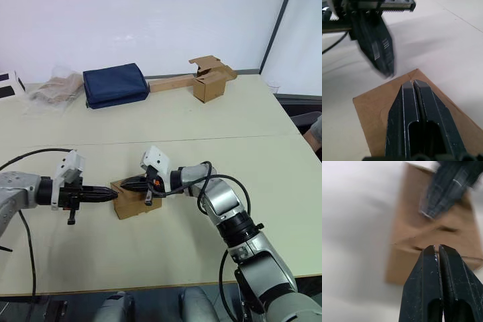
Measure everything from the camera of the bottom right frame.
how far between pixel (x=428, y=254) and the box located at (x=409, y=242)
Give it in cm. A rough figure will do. 3 cm
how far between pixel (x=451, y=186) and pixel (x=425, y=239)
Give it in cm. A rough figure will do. 5 cm
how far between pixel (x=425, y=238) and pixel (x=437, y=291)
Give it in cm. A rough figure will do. 6 cm
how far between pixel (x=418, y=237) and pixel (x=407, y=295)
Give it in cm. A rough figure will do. 5 cm
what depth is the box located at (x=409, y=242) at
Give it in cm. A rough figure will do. 11 cm
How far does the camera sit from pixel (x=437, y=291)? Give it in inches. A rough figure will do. 2 in
